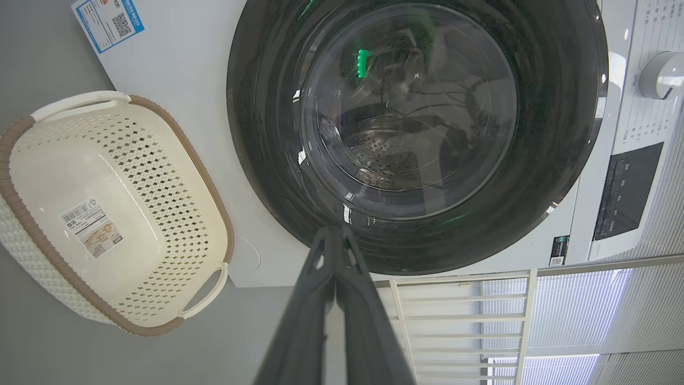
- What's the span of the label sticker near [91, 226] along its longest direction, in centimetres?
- ~7.6 cm.
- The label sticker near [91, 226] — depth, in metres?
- ~0.369 m.
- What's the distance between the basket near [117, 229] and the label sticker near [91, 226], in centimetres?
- ~3.7 cm.
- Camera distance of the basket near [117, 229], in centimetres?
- ~40.3 cm.
